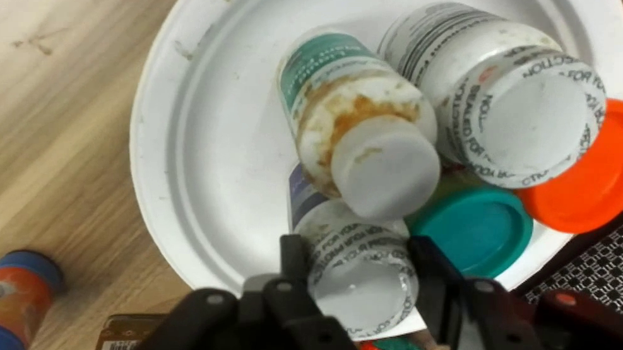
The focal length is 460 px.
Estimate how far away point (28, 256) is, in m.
0.233
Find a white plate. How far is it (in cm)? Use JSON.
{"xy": [213, 155], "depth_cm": 21.2}
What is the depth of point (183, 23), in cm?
17.3
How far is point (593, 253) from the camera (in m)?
0.243
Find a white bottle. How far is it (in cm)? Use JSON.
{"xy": [361, 118], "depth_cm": 13.5}
